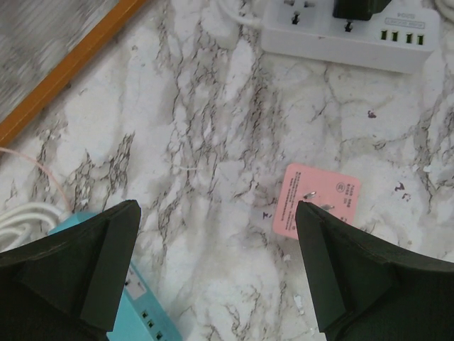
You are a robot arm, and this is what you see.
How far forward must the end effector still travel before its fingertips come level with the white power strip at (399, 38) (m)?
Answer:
About 0.174 metres along the axis.
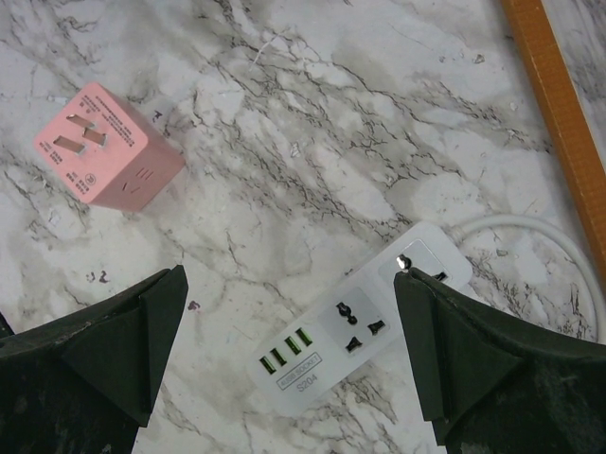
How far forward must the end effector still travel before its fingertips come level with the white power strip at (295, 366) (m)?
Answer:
About 0.007 metres along the axis.
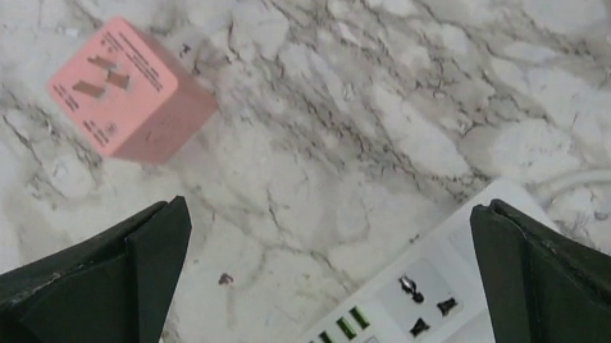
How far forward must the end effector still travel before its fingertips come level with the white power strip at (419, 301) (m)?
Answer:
About 0.028 metres along the axis.
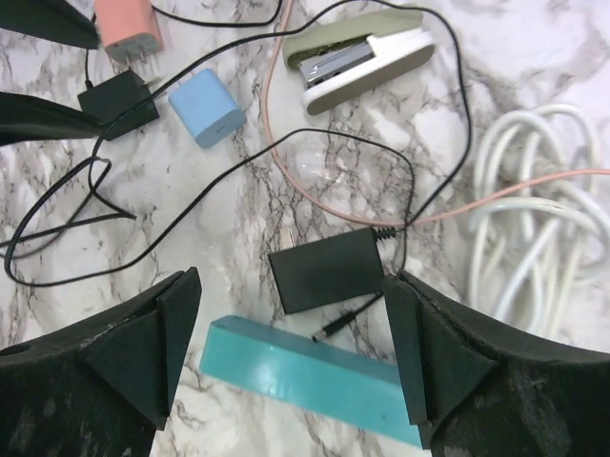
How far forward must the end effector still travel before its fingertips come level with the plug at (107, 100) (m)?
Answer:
About 0.183 metres along the axis.
